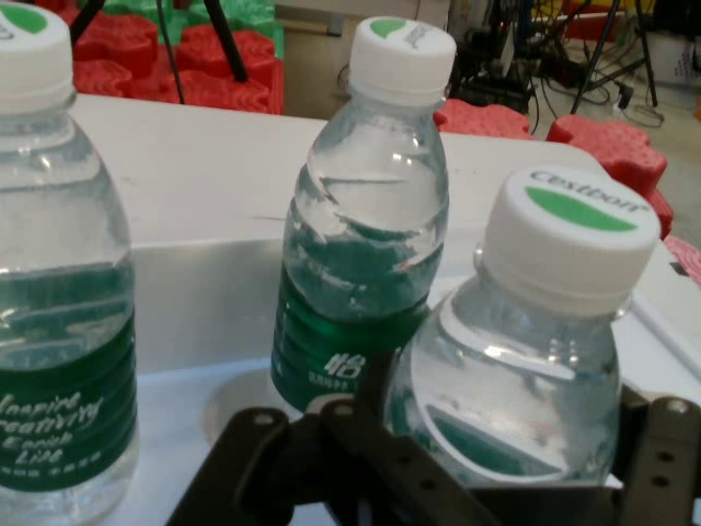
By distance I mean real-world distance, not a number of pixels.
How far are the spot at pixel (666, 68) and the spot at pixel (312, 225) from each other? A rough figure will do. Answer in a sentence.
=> That's roughly 259 centimeters.
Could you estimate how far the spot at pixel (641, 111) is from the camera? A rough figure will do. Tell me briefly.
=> Maybe 223 centimeters.
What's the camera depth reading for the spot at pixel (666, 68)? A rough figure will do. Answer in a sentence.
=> It's about 244 centimeters away.
